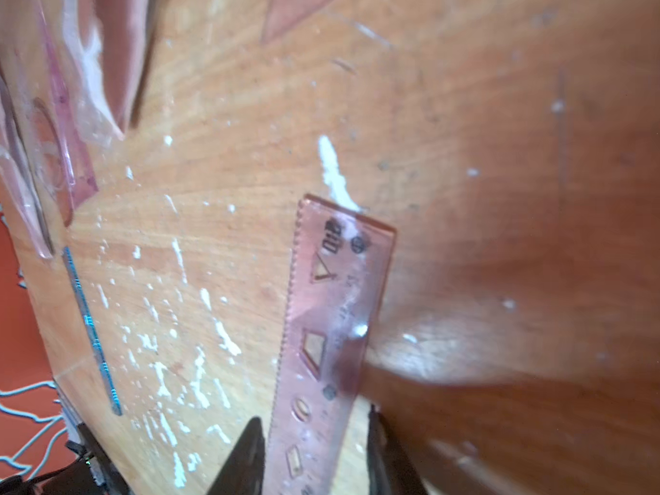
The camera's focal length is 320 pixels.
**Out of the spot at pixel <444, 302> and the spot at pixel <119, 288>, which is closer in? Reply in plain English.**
The closer one is the spot at pixel <444, 302>.

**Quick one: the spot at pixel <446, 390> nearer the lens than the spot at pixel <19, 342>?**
Yes.

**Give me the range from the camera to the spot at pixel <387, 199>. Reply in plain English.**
Estimated at 80 millimetres.

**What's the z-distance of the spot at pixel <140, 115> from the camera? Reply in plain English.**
The depth is 149 millimetres.

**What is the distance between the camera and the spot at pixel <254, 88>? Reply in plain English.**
The spot at pixel <254, 88> sits about 99 millimetres away.

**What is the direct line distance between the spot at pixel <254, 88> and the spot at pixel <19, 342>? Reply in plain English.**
Straight line: 787 millimetres.

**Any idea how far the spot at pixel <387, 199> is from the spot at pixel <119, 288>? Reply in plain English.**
Just about 223 millimetres.

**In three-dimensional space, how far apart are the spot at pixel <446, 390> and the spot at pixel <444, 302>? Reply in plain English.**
22 millimetres or so.

